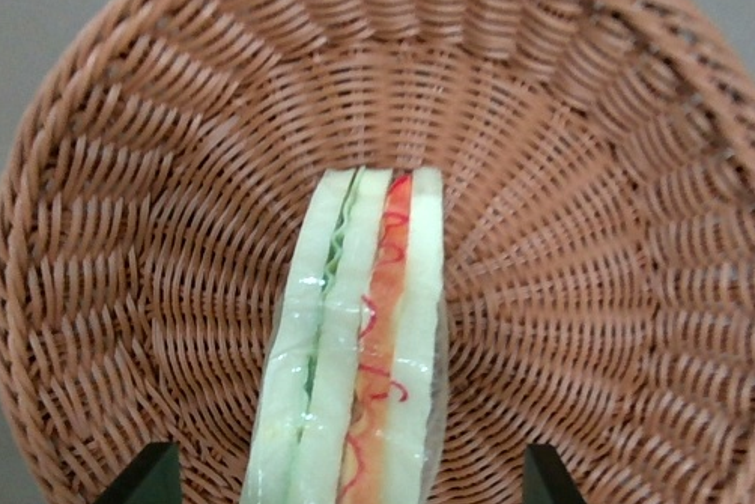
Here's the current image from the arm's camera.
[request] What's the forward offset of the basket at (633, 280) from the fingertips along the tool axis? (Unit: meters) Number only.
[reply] 0.081
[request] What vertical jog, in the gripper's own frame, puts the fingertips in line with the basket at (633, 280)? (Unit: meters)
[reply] 0.033 up
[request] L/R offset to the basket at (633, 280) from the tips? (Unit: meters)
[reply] 0.109 right
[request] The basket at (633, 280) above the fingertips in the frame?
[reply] yes
